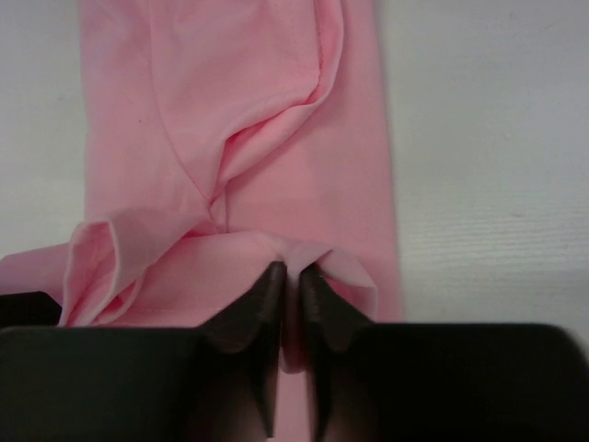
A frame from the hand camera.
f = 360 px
- how about the surface at (537,75), is it farther than 360 mm from the camera
- Nope
- What depth does the camera see the pink t-shirt at (248,91) at?
- About 185 mm
- How far into the scene is the surface at (548,17), counting from the camera?
- About 179 mm
